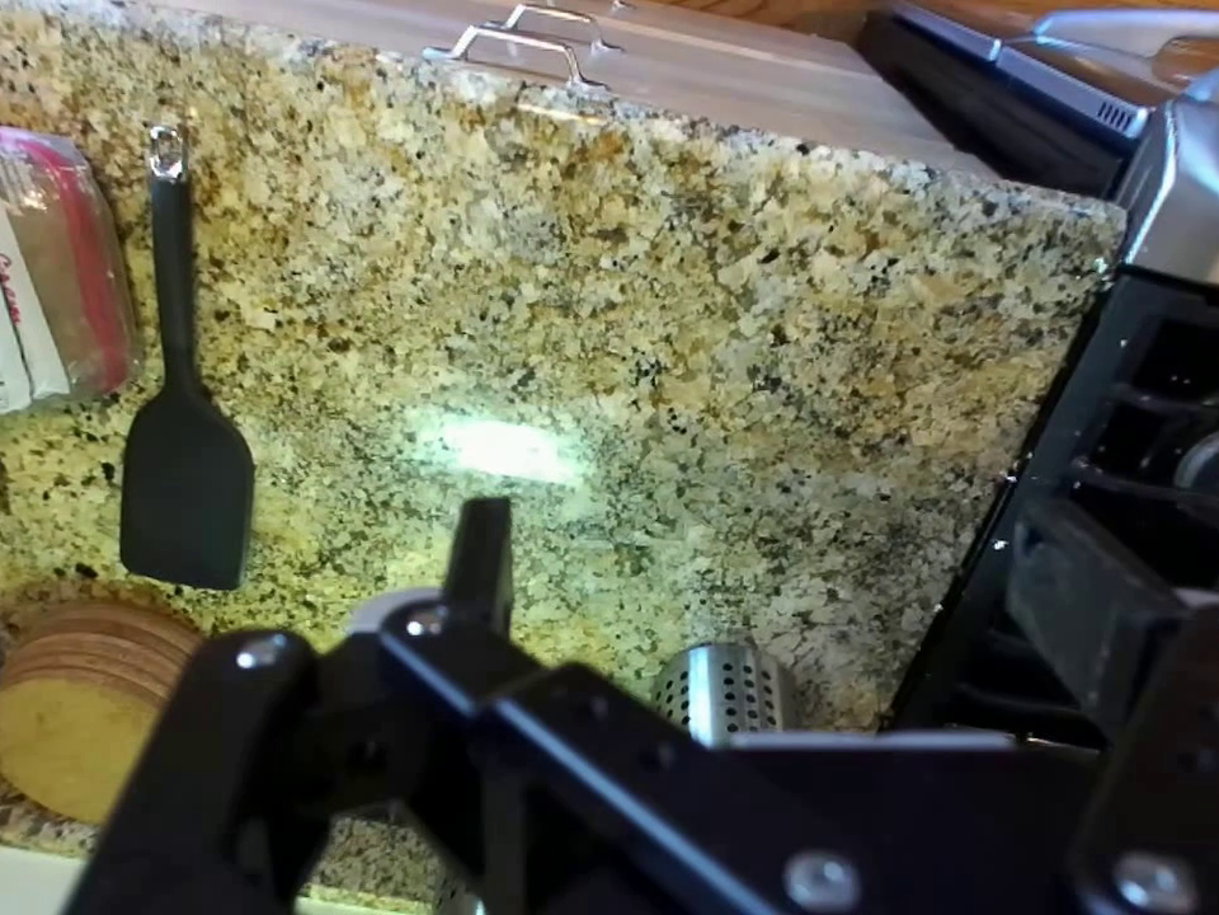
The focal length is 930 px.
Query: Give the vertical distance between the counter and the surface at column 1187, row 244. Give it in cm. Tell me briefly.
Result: Its height is 2.4 cm.
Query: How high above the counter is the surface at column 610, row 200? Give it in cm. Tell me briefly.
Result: Its height is 0.0 cm.
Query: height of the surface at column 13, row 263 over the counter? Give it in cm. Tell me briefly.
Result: It's 6.5 cm up.
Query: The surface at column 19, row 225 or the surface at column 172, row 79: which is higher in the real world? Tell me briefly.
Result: The surface at column 19, row 225 is higher.
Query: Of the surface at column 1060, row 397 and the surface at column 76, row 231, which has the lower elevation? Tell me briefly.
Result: The surface at column 1060, row 397 is lower.
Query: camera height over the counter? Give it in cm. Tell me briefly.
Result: The camera is at 56.3 cm.
